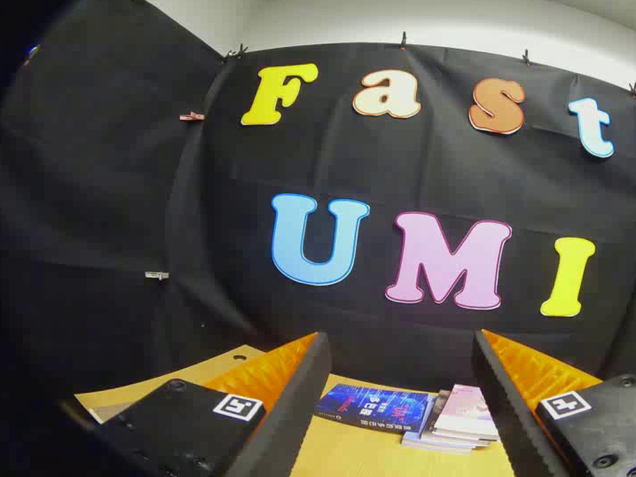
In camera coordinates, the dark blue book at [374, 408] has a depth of 58.7 centimetres.
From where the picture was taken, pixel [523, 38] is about 71.9 centimetres away.
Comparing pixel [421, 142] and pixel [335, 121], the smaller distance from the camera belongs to pixel [421, 142].
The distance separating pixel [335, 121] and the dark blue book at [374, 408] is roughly 102.6 centimetres.
